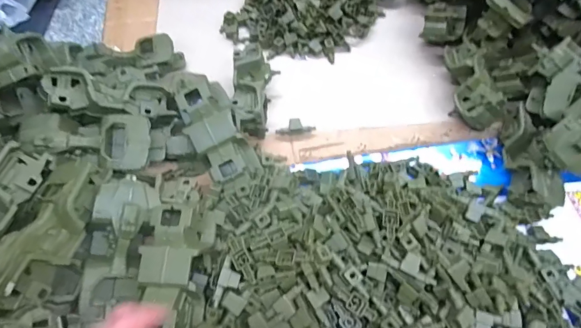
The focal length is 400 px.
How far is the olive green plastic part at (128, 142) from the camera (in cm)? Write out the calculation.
Opposite edges: (125, 114), (125, 171)
Actual size ≈ 8.1 cm
Size in the image = 171 - 114 = 57 px
Distance = focal length * actual size / size in the image = 400 * 8.1 / 57 = 56.8 cm
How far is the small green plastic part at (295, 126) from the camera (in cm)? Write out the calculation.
Opposite edges: (275, 131), (315, 127)
Actual size ≈ 7.0 cm
Size in the image = sqrt((315 - 275)^2 + (131 - 127)^2) = 40 px
Distance = focal length * actual size / size in the image = 400 * 7.0 / 40 = 70.0 cm
